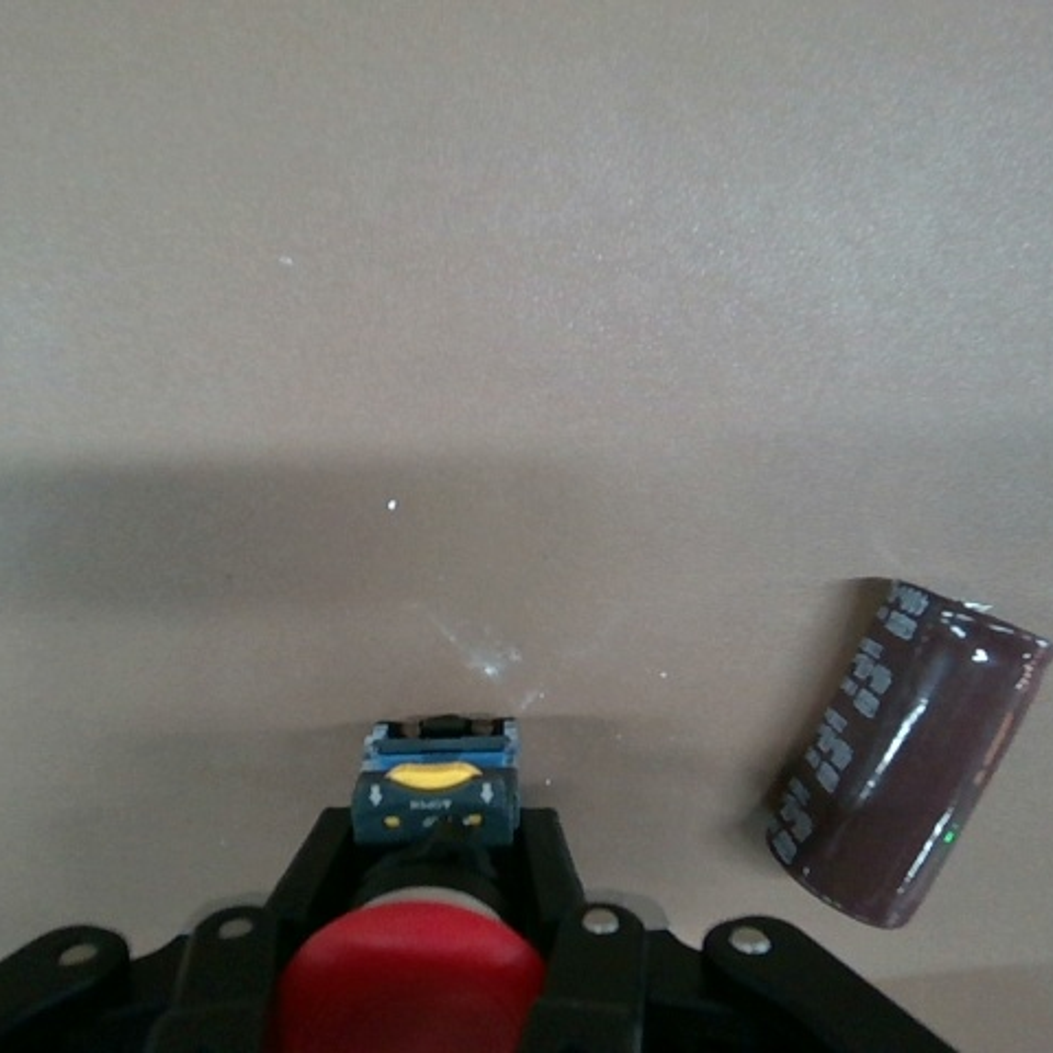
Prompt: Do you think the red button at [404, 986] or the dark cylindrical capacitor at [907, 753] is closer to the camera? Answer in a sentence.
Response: Weighing the red button at [404, 986] against the dark cylindrical capacitor at [907, 753] for camera distance, the nearer is the red button.

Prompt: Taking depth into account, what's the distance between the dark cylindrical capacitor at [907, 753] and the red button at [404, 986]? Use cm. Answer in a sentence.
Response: From the dark cylindrical capacitor at [907, 753] to the red button at [404, 986] it is 10.1 centimeters.

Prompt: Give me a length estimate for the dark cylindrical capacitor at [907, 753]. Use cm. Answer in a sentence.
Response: The actual length of the dark cylindrical capacitor at [907, 753] is close to 6.1 centimeters.

